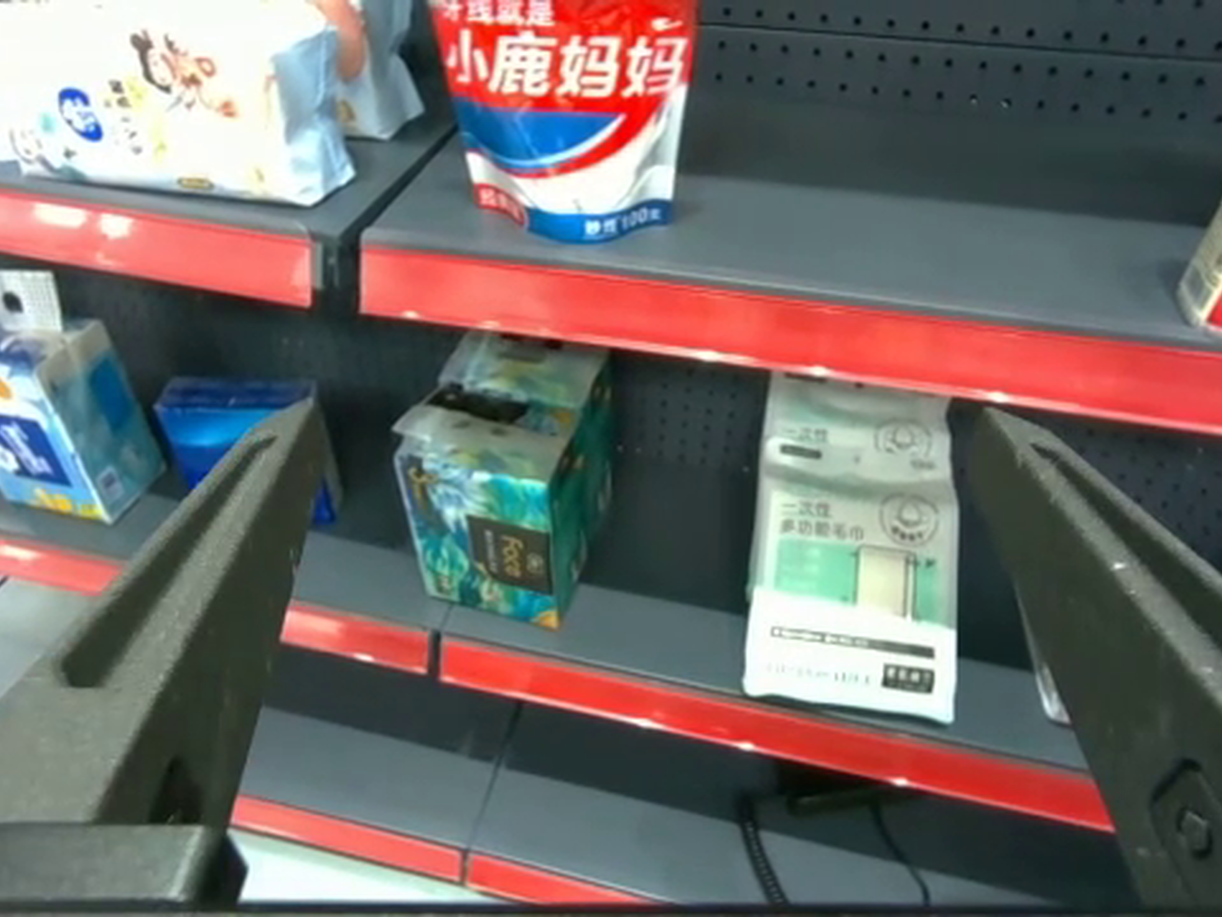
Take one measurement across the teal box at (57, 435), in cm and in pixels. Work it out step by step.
Actual span ≈ 20.0 cm
Endpoints: (4, 329), (100, 520)
Apparent span = √((100 - 4)² + (520 - 329)²) = 214 px
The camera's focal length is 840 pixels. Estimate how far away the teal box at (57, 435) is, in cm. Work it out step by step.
Distance from the camera = focal length · actual span / apparent span = 840 · 20.0 / 214 = 78.5 cm
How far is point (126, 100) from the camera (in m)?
0.487
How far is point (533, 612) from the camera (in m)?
0.751
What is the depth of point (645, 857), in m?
0.963
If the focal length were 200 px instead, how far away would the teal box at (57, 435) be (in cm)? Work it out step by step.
Distance from the camera = focal length · actual span / apparent span = 200 · 20.0 / 214 = 18.7 cm
